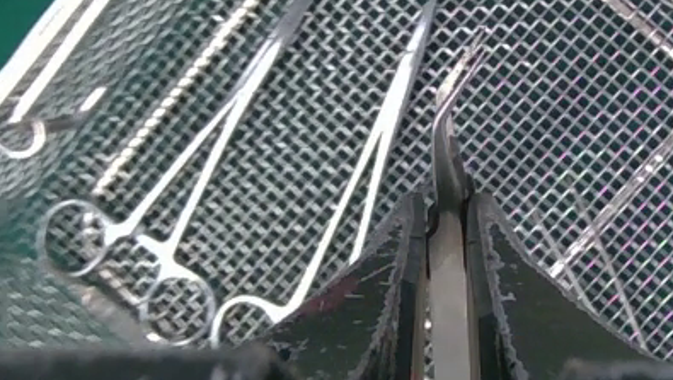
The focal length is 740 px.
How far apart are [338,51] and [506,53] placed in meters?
0.064

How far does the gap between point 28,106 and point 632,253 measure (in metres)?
0.212

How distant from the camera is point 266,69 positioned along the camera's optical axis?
0.922 ft

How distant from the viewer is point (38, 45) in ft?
0.763

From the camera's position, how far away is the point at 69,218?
314mm

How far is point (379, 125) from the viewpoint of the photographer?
0.902 ft

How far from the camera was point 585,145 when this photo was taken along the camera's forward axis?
0.265 m

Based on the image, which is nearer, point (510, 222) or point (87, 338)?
point (510, 222)

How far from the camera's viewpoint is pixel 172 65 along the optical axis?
0.294 meters

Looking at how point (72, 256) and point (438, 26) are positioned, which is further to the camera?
point (72, 256)

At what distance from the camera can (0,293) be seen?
29.0 cm

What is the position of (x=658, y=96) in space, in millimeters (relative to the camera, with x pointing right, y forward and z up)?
(121, 259, 34)

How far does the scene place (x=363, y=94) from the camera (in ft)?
0.913

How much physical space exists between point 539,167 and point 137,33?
0.152m

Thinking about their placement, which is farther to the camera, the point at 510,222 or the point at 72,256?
the point at 72,256

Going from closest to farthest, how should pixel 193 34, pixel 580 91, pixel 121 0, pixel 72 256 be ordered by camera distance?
pixel 121 0
pixel 580 91
pixel 193 34
pixel 72 256

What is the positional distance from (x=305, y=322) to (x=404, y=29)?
0.200 meters

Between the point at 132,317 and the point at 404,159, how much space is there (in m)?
0.124

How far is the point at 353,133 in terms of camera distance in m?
0.282

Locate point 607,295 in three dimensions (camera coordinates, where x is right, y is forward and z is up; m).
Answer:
(0.104, 0.275, -0.041)

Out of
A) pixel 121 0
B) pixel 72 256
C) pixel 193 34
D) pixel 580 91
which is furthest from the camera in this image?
pixel 72 256

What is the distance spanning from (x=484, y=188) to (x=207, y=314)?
11.8 centimetres

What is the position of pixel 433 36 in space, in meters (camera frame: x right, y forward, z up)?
(0.036, 0.269, 0.057)
